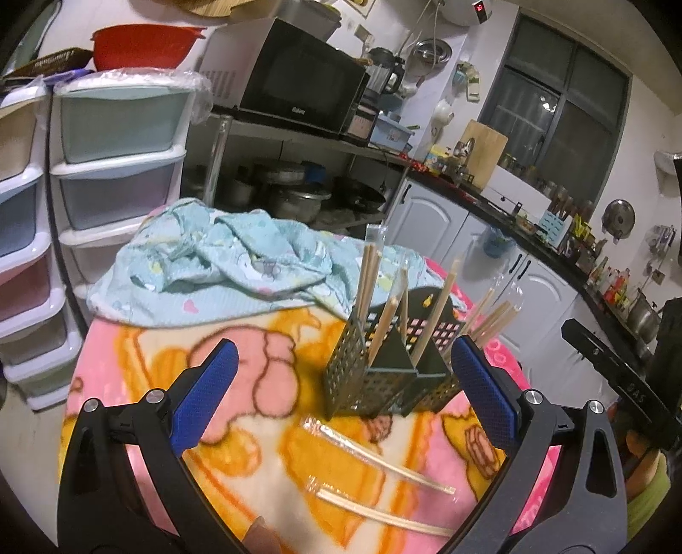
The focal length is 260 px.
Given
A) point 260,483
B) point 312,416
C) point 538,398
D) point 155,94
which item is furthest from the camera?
point 155,94

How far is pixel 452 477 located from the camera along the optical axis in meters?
0.236

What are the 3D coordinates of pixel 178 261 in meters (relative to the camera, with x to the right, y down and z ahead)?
(-0.255, -0.016, 0.359)

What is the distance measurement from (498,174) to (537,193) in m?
0.327

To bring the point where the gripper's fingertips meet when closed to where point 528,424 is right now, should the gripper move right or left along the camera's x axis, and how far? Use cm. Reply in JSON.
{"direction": "right", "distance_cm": 5.7}

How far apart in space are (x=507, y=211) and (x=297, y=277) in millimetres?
1787

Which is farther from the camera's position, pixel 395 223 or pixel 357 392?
pixel 395 223

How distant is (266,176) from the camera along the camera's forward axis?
2.853 feet

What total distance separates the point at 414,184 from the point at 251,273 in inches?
49.90

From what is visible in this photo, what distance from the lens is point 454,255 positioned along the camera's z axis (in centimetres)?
140.2

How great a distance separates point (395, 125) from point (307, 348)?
3.756 feet

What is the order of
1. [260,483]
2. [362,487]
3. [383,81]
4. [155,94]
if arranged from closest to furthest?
1. [260,483]
2. [362,487]
3. [155,94]
4. [383,81]

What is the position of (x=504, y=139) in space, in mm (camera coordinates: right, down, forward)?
(1180, -947, 1445)

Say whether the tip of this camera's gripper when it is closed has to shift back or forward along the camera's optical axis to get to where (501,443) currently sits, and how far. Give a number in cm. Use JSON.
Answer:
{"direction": "back", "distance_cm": 7.1}

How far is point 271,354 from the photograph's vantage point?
1.044 feet

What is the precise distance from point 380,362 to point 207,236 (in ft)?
1.141

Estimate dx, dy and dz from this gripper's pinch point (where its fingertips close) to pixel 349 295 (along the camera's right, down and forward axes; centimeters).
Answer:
(1.5, 0.6, 31.8)

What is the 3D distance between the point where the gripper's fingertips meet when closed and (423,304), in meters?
0.184

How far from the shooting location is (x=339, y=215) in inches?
48.36

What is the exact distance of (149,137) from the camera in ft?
1.271

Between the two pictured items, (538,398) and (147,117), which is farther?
(147,117)

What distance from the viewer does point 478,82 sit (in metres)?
1.384

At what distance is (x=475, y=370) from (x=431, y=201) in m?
1.452

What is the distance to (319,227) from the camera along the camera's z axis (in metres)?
1.073

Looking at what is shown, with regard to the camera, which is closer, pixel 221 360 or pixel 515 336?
pixel 221 360

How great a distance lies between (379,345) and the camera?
0.669ft

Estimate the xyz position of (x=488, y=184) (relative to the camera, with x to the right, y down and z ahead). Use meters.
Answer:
(1.079, -0.631, 1.628)
